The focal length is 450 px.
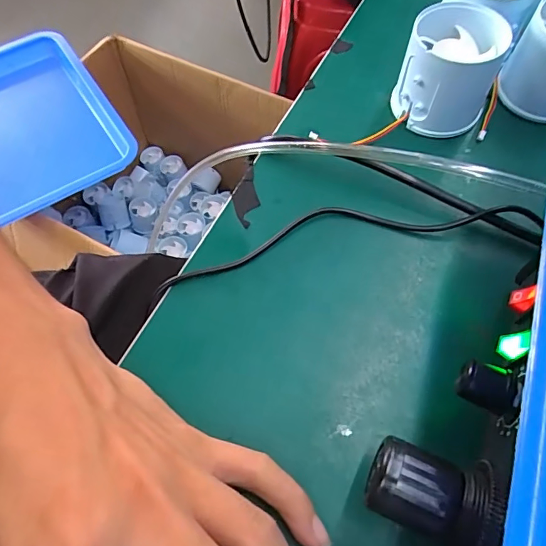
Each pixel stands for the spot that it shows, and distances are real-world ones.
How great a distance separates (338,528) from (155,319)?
0.413 feet

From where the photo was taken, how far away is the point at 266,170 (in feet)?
0.88

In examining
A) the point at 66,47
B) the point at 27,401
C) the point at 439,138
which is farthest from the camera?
the point at 66,47

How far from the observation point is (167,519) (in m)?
0.14

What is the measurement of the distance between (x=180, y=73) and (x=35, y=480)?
77.8 centimetres

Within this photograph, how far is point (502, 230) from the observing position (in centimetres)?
23.8

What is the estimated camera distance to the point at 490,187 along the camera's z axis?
0.23 m

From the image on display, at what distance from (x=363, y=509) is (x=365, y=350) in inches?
2.74

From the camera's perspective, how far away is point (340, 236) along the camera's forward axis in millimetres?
249

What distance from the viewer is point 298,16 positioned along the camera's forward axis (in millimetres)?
837

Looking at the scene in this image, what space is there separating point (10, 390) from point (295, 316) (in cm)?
12.7

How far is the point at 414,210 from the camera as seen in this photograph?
0.805 feet

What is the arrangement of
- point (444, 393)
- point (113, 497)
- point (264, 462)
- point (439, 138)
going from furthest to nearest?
point (439, 138), point (444, 393), point (264, 462), point (113, 497)

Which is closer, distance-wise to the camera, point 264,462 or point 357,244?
point 264,462

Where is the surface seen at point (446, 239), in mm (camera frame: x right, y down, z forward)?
(94, -18, 244)

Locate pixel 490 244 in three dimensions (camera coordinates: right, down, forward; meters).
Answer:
(0.115, -0.015, 0.238)

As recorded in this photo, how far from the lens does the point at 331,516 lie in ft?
0.61

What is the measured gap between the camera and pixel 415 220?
24.5 centimetres

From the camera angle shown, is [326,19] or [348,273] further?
[326,19]

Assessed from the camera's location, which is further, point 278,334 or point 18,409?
point 278,334

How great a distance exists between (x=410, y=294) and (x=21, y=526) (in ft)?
0.61

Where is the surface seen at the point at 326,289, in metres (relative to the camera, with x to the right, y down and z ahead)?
(0.028, 0.009, 0.237)

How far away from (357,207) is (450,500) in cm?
15.0
